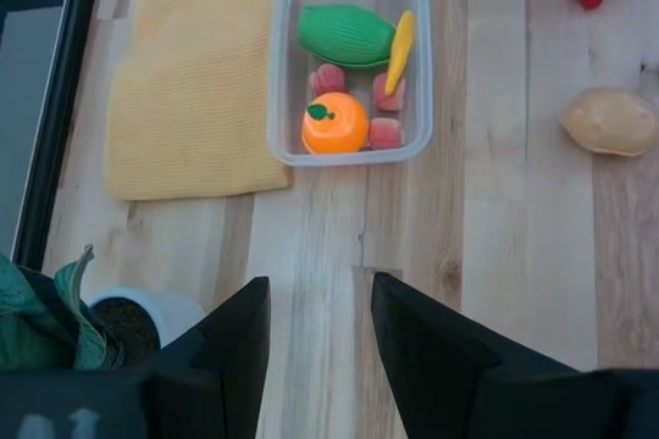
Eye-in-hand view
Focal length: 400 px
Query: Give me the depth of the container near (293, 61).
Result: 345 mm
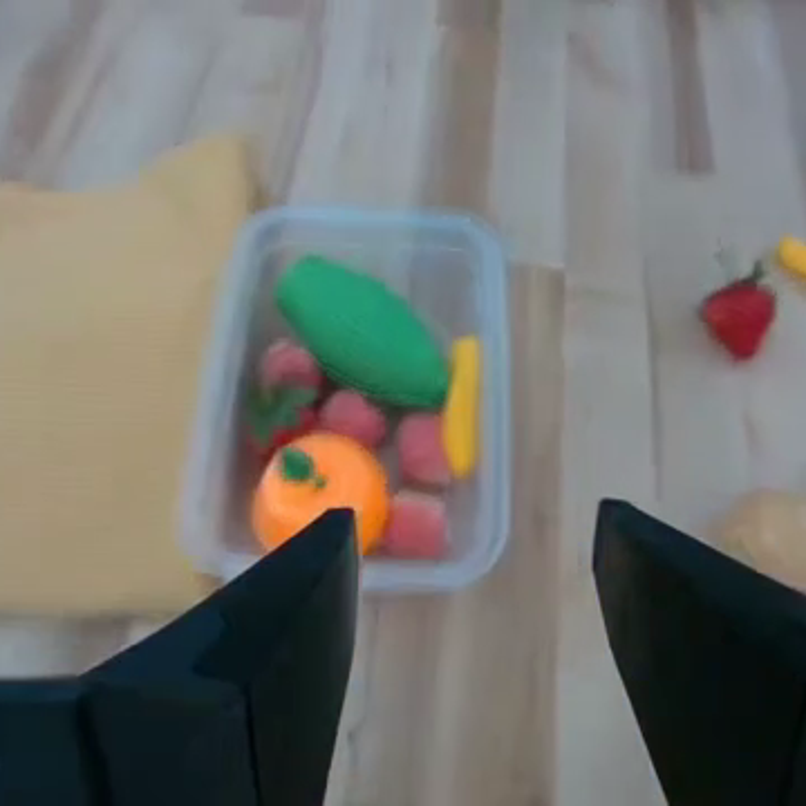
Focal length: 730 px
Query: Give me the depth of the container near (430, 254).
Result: 343 mm
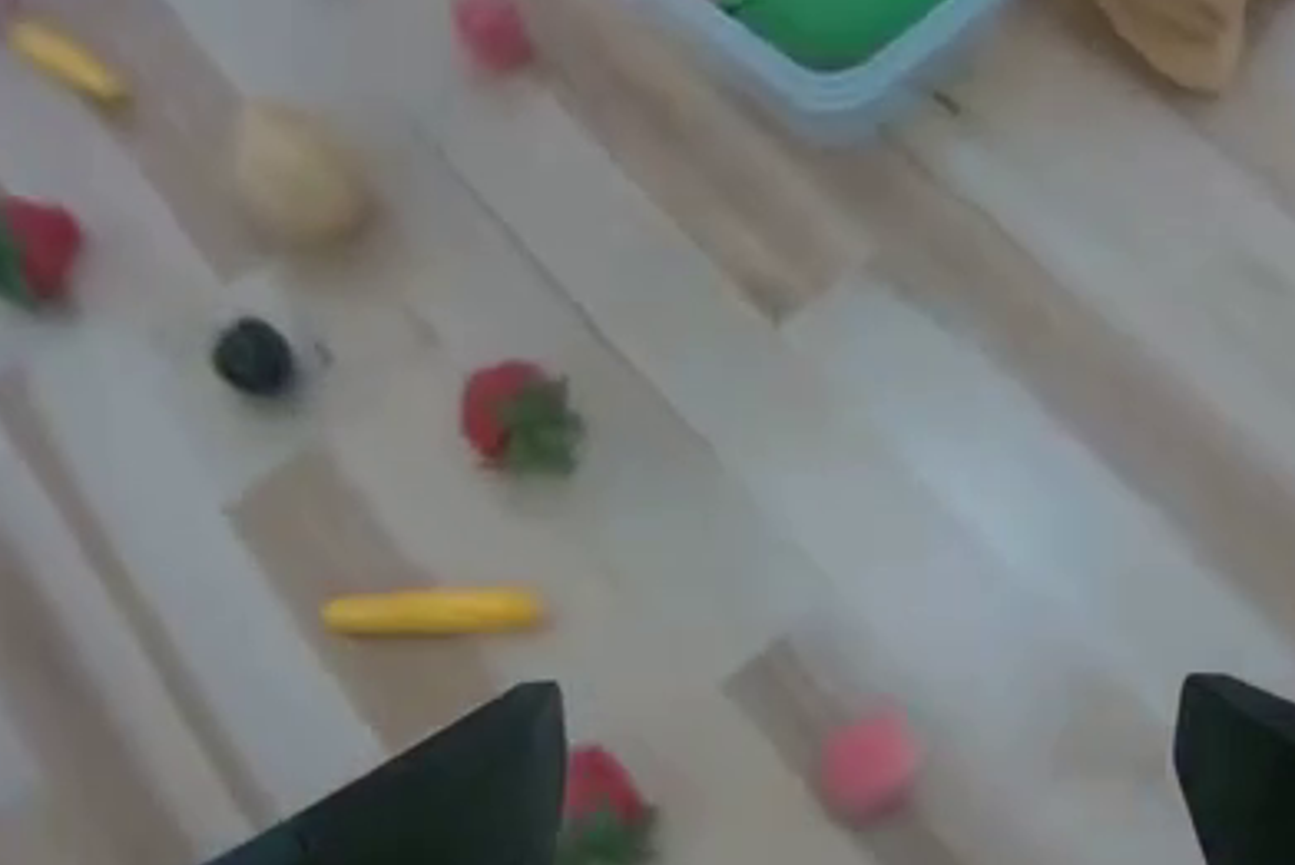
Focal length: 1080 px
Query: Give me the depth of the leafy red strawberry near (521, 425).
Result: 323 mm
